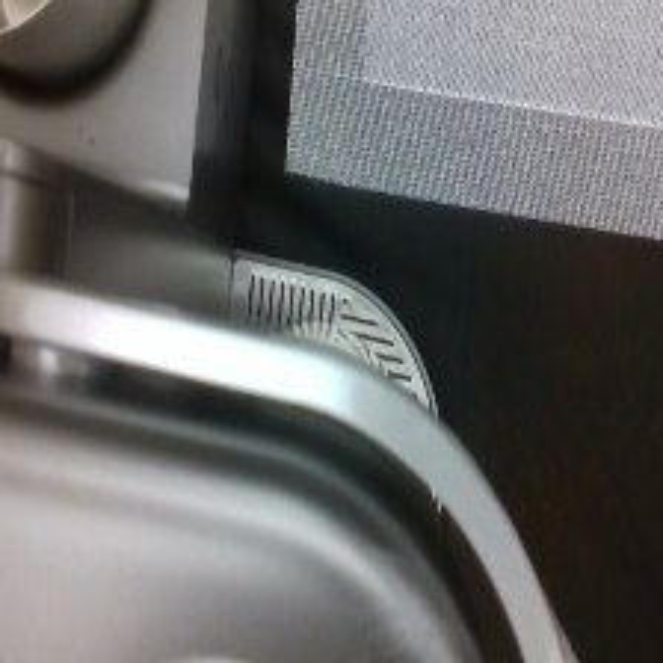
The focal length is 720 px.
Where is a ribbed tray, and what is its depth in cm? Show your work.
Pixel: (347, 330)
Edges: (234, 270), (418, 359)
Apparent size = √((418 − 234)² + (359 − 270)²) = 204 px
Physical size ≈ 10.8 cm
Distance = focal length × physical size / apparent size = 720 × 10.8 / 204 = 38.1 cm
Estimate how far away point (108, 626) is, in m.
0.121
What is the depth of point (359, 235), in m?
0.423
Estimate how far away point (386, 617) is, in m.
0.120
